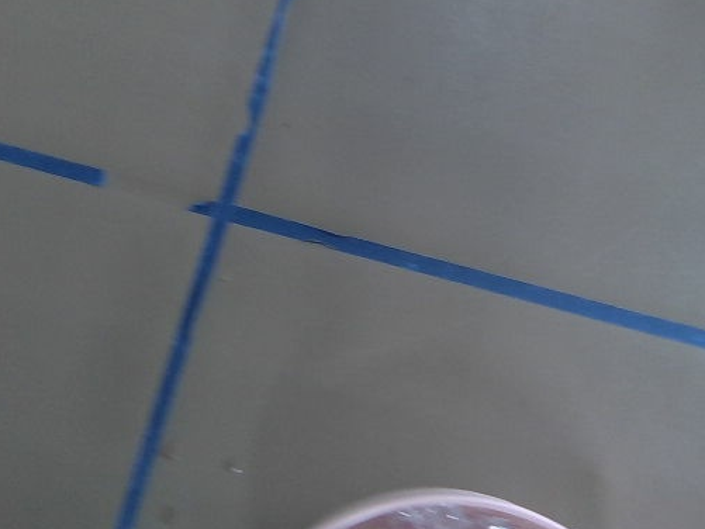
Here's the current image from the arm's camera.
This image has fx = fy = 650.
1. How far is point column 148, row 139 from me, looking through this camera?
Around 379 millimetres.
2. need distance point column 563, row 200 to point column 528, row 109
57 millimetres or so.
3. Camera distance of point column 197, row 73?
Point column 197, row 73 sits about 380 millimetres away.
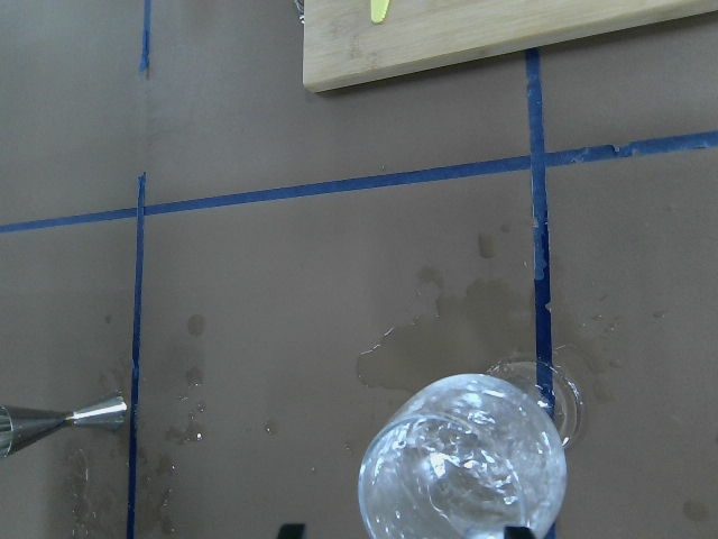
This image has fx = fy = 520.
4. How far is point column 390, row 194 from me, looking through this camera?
Around 419 millimetres.
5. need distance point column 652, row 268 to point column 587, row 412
103 millimetres or so.
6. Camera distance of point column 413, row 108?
Point column 413, row 108 sits about 415 millimetres away.
